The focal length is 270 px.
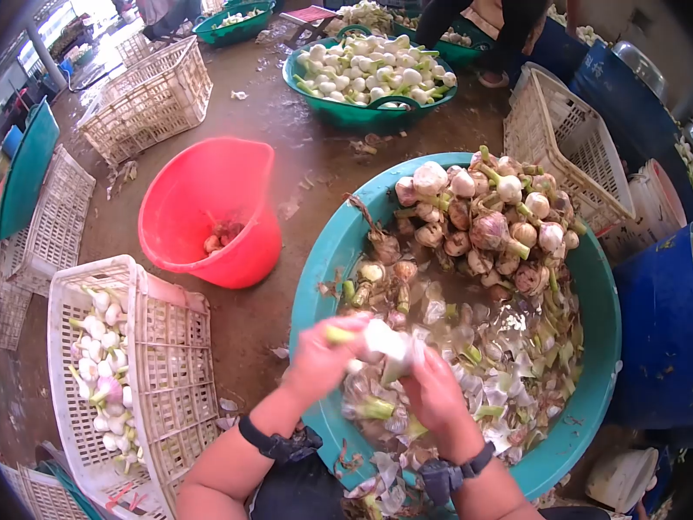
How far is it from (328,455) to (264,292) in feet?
1.344

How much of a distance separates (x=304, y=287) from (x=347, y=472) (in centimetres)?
29.5

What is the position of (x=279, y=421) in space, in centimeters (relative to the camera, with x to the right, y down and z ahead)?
(-7.7, 18.4, 25.6)

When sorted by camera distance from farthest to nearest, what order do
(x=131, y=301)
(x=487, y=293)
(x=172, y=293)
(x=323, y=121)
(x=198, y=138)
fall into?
(x=198, y=138)
(x=323, y=121)
(x=487, y=293)
(x=172, y=293)
(x=131, y=301)

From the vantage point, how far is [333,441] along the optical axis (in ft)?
1.056

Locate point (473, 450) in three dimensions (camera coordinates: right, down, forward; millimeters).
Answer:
(150, 227, 230)

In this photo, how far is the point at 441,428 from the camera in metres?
0.258

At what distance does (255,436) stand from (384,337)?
0.202m

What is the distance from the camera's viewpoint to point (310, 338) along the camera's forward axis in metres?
0.292

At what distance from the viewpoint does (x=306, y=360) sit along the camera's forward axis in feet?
0.918

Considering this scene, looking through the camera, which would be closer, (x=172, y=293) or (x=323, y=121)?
(x=172, y=293)

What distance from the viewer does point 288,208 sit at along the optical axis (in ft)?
2.229

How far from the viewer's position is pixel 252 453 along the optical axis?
234 mm

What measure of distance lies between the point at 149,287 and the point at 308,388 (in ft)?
1.060

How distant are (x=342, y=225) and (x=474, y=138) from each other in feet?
2.380

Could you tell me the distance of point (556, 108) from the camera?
681mm

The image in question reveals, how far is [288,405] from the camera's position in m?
0.263

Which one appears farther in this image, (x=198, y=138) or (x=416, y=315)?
(x=198, y=138)

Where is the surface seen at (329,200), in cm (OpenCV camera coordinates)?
(-4.7, -15.9, 70.4)

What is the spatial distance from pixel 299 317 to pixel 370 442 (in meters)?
0.288

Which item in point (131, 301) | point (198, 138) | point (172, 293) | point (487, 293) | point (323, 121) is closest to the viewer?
point (131, 301)

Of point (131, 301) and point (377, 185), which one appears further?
point (377, 185)

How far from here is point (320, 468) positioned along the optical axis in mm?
290
